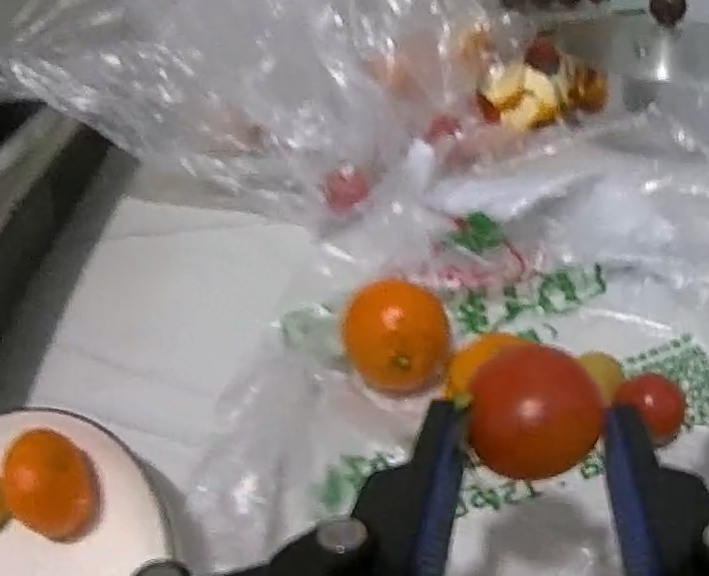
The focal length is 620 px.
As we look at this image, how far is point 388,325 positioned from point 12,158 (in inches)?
10.67

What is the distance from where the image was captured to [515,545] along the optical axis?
0.634 ft

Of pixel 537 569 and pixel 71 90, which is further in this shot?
pixel 71 90

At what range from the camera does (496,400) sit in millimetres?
110

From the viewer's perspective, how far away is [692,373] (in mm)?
234

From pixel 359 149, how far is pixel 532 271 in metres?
0.132

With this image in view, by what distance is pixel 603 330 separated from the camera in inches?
10.50

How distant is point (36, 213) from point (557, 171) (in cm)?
32.2

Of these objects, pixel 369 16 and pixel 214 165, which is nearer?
pixel 369 16

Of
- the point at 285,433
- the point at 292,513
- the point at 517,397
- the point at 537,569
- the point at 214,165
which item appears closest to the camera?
the point at 517,397

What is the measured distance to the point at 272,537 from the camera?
209mm

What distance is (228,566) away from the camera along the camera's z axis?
20.2 cm

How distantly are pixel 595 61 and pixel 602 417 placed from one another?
1.104 feet

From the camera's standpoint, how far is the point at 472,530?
0.202 m

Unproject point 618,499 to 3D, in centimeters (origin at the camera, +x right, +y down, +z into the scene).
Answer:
(4.4, 3.8, 9.6)

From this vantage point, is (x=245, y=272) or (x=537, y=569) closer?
(x=537, y=569)

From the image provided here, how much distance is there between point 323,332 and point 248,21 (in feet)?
0.601

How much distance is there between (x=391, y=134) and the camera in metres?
0.359

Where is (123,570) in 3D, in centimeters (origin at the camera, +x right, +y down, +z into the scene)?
(-9.3, 10.3, 20.3)

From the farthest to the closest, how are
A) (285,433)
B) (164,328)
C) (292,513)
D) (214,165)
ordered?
(214,165) → (164,328) → (285,433) → (292,513)

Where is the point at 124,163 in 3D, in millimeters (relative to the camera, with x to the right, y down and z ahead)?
(-207, -103, 507)

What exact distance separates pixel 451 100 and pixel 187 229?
0.631ft

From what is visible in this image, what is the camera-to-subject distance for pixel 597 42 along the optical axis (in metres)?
0.391
